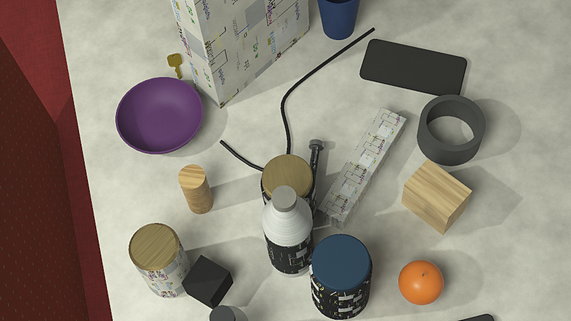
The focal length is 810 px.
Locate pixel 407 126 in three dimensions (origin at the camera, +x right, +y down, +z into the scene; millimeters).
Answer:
(186, -52, 1232)

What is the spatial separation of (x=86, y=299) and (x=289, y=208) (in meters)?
1.32

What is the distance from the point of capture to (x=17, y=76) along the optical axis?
2037 mm

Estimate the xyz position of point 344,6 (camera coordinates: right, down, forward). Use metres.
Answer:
(0.089, -0.232, 1.217)

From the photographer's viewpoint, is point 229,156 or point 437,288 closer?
point 437,288

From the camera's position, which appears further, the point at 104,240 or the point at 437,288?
the point at 104,240

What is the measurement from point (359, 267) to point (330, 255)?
38 millimetres

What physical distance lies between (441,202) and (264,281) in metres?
0.27

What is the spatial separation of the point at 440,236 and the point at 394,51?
0.32 meters

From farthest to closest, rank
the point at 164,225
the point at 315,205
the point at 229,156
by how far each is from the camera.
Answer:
the point at 229,156 → the point at 315,205 → the point at 164,225

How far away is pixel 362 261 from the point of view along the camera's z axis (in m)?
1.00

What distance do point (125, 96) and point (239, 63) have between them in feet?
0.61

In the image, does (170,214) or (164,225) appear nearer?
(164,225)

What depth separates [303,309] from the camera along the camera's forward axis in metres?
1.11

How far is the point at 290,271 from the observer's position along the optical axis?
1.11m

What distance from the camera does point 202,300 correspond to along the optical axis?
3.632 ft

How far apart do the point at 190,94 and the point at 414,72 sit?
13.84 inches

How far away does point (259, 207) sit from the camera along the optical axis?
3.885 ft

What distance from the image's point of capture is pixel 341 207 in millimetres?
1140

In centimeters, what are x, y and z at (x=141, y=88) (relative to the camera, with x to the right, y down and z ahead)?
(-22.4, -11.2, 125.7)

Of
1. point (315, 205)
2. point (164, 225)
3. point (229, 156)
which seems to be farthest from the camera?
point (229, 156)

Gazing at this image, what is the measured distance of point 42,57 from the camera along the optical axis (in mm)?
2493

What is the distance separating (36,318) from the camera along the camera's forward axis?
5.348 ft
